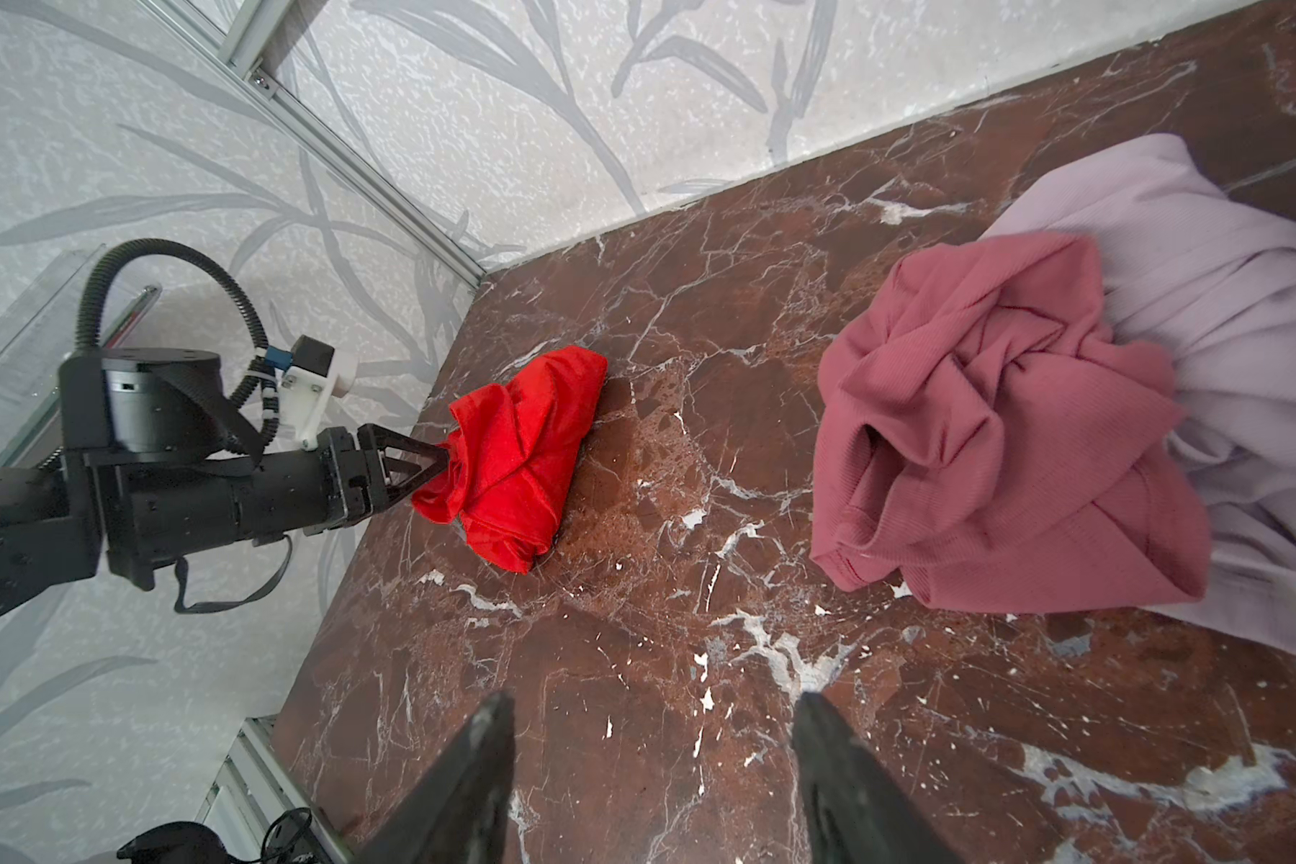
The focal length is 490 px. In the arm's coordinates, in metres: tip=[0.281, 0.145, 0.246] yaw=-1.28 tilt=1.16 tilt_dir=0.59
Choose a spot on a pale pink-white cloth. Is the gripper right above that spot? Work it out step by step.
Pale pink-white cloth: at (1220, 286)
Going straight down, the gripper lands at: (895, 761)
Gap right in the image ≈ 0.192 m
Gap up in the image ≈ 0.160 m
Image right, in the arm's axes = (cos(yaw), sin(yaw)) = (cos(-1.28), sin(-1.28)) = (0.287, -0.958)
Image up, in the arm's axes = (-sin(yaw), cos(yaw)) = (0.958, 0.287)
Move = gap right × image right + gap up × image up = 0.192 × (0.287, -0.958) + 0.160 × (0.958, 0.287) = (0.208, -0.138) m
New position = tip + move = (0.281, 0.145) + (0.208, -0.138) = (0.489, 0.007) m
Distance to move = √(0.208² + (-0.138)²) = 0.250 m
Lined up (within 0.02 m)? 0.250 ≥ 0.02, so no
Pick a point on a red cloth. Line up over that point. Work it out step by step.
Red cloth: at (999, 478)
Going straight down, the gripper lands at: (895, 761)
Gap right in the image ≈ 0.086 m
Gap up in the image ≈ 0.100 m
Image right, in the arm's axes = (cos(yaw), sin(yaw)) = (cos(-1.28), sin(-1.28)) = (0.287, -0.958)
Image up, in the arm's axes = (-sin(yaw), cos(yaw)) = (0.958, 0.287)
Move = gap right × image right + gap up × image up = 0.086 × (0.287, -0.958) + 0.100 × (0.958, 0.287) = (0.120, -0.054) m
New position = tip + move = (0.281, 0.145) + (0.120, -0.054) = (0.401, 0.091) m
Distance to move = √(0.120² + (-0.054)²) = 0.132 m
Lined up already (within 0.02 m)? 0.132 ≥ 0.02, so no
